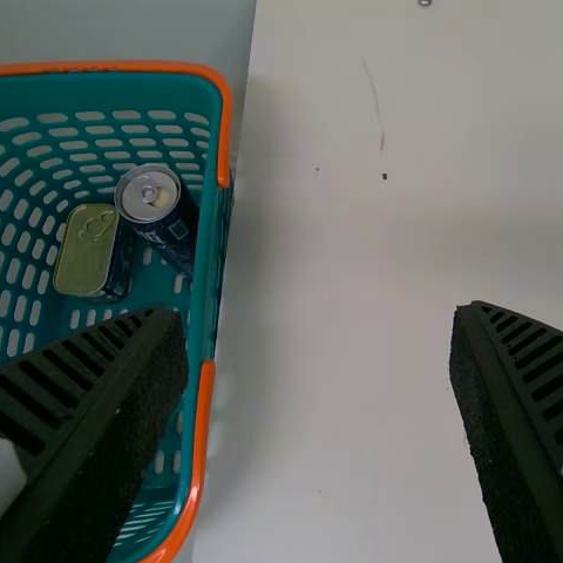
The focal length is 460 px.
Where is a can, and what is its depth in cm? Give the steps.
Pixel: (153, 198)
Edges: (145, 238), (189, 194)
Size in the image = √((189 − 145)² + (238 − 194)²) = 62 px
Actual size ≈ 5.2 cm
Distance from the camera = focal length × actual size / size in the image = 460 × 5.2 / 62 = 38.6 cm
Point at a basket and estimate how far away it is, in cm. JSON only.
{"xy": [61, 128], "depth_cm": 42.8}
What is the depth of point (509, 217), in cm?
38.1
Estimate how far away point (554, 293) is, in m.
0.359
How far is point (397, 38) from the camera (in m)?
0.442
